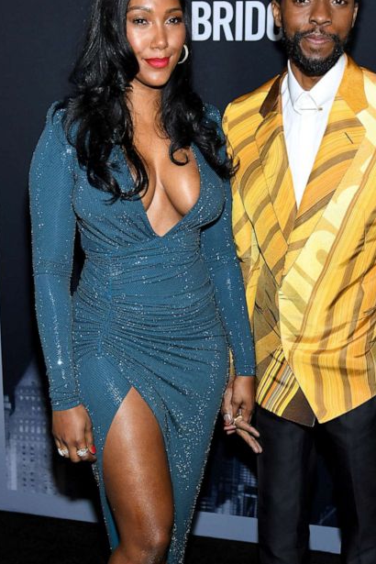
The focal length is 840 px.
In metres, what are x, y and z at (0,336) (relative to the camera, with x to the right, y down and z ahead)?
(-0.81, 0.23, 3.64)

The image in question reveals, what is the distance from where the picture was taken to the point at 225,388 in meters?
2.39

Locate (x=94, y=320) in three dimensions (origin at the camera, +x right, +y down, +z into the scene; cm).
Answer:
(-24, 10, 220)

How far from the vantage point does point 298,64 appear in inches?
88.6

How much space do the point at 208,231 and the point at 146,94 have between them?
41 cm

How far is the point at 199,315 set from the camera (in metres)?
2.27

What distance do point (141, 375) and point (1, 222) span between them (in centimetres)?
160

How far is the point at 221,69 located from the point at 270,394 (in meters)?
1.36

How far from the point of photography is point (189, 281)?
2.24m

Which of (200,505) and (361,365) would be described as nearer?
(361,365)

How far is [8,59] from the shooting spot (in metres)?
3.42

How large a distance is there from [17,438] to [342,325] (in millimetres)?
1893

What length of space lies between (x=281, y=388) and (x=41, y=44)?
178 cm

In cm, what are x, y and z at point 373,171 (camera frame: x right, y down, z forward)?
(49, -29, 219)

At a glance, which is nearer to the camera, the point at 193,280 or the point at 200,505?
the point at 193,280

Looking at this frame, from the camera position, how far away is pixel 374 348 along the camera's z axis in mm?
2347

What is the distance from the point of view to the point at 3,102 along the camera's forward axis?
136 inches

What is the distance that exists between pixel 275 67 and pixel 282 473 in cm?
151

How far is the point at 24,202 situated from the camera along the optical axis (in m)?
3.53

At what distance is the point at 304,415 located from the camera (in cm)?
237
